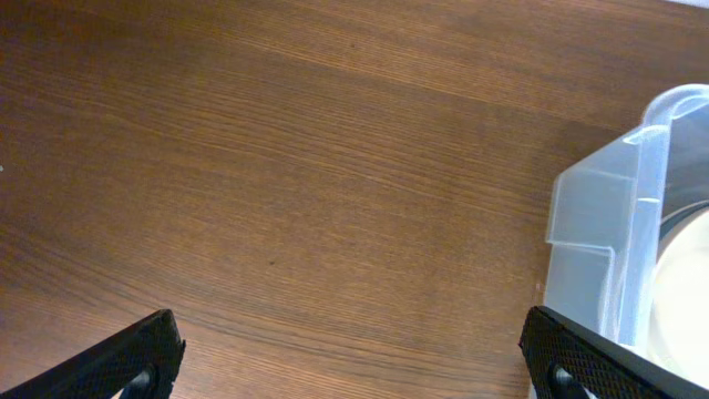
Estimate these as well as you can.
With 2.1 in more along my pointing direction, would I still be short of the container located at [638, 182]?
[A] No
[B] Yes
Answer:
B
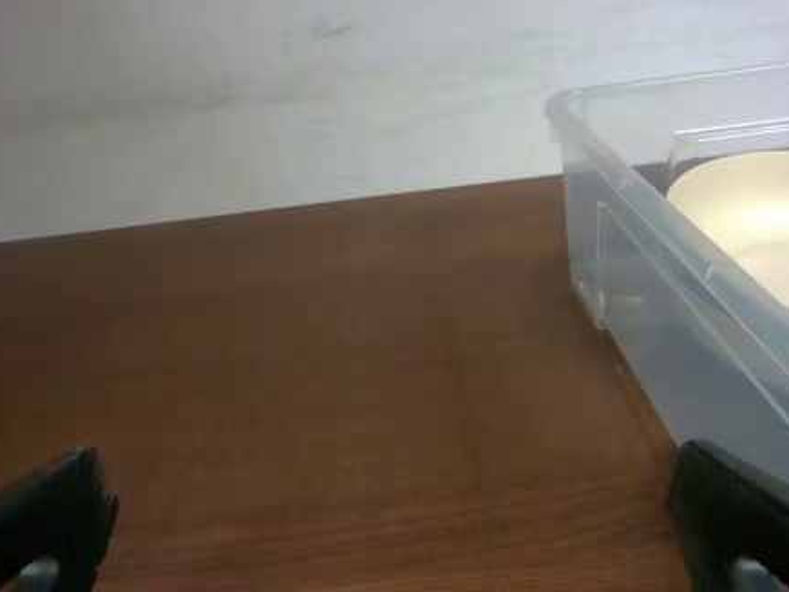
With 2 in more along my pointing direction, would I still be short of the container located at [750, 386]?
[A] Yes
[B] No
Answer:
A
